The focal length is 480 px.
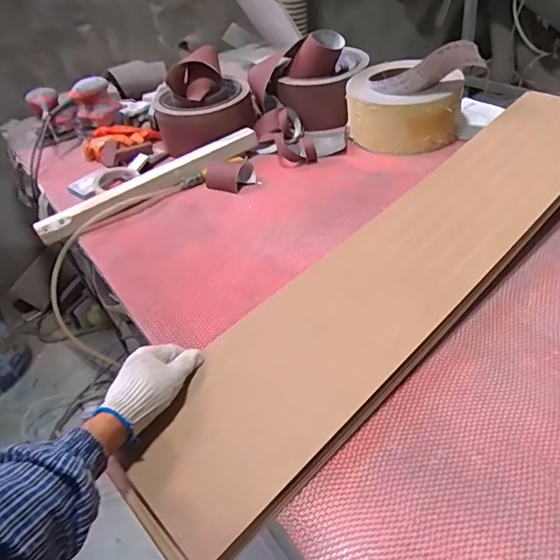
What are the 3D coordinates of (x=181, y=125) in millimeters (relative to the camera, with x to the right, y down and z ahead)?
(-229, -365, 1143)

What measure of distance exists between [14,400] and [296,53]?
4.851 ft

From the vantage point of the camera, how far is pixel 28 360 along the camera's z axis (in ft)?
5.871

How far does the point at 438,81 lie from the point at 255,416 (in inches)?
31.64

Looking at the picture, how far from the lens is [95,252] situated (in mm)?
914

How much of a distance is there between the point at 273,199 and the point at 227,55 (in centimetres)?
113.4

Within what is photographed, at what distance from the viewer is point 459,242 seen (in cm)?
70.8

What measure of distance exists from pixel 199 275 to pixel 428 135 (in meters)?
0.548

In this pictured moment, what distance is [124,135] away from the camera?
1.215 meters

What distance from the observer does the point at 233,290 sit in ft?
2.564

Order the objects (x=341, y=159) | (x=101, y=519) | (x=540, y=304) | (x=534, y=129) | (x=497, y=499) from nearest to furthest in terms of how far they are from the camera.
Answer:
(x=497, y=499) → (x=540, y=304) → (x=534, y=129) → (x=341, y=159) → (x=101, y=519)

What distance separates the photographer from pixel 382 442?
1.816ft

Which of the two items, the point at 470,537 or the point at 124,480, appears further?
the point at 124,480

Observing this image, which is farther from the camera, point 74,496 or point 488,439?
point 488,439

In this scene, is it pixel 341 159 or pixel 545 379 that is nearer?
pixel 545 379

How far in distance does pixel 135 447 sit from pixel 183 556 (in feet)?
0.413

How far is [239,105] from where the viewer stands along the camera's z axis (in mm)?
1159

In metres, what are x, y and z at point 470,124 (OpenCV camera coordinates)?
(0.438, -0.357, 1.069)

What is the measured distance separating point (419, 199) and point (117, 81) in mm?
1120

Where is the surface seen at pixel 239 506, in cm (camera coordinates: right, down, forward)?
(-4.0, 23.1, 50.4)

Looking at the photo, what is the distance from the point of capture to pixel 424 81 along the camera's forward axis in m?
0.958

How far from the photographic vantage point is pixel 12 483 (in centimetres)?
42.6

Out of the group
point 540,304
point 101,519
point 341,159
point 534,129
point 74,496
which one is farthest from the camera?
point 101,519
